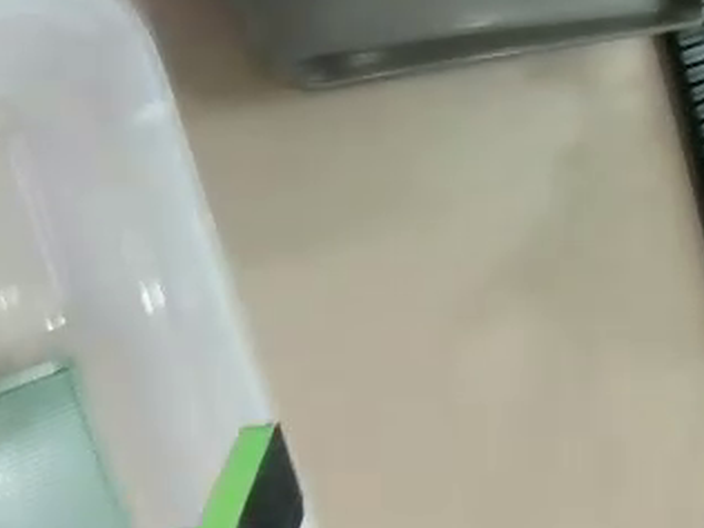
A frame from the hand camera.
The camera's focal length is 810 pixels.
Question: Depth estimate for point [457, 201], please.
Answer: 46.6cm.

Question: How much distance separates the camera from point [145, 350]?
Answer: 31.8cm.

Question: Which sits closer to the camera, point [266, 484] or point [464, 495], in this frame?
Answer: Point [266, 484].

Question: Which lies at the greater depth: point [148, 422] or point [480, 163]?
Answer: Point [480, 163].

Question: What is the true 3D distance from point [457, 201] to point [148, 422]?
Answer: 22.1cm.

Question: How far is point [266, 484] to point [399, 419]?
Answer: 30.6cm.

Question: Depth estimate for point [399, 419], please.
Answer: 43.1cm.

